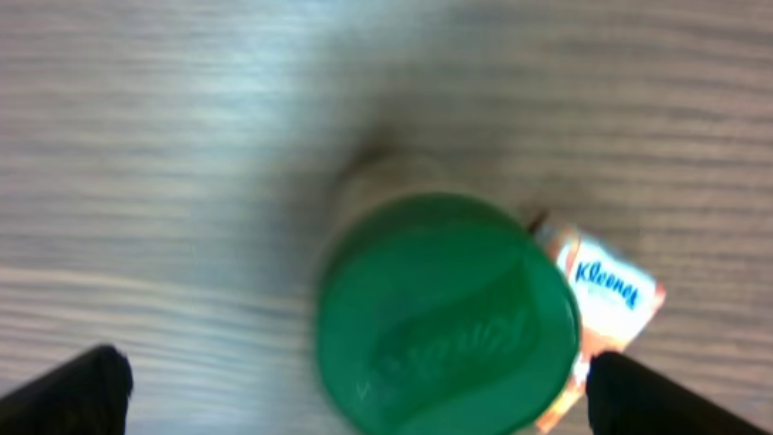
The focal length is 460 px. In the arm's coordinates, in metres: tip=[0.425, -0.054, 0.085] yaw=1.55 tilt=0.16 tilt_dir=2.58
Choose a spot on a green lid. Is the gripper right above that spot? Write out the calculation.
Green lid: pixel (449, 324)
Spot straight below the gripper: (363, 343)
Gap right in the image ≈ 0.020 m
Gap up in the image ≈ 0.004 m
Image right, in the arm's axes = (cos(yaw), sin(yaw)) = (cos(1.55), sin(1.55)) = (0.021, 1.000)
Image up, in the arm's axes = (-sin(yaw), cos(yaw)) = (-1.000, 0.021)
Move = gap right × image right + gap up × image up = 0.020 × (0.021, 1.000) + 0.004 × (-1.000, 0.021) = (-0.004, 0.020) m
Goal = tip + move = (0.425, -0.054) + (-0.004, 0.020) = (0.421, -0.034) m
Distance to move = √((-0.004)² + 0.020²) = 0.02040 m
Lined up (within 0.02 m)? 0.02040 ≥ 0.02, so no
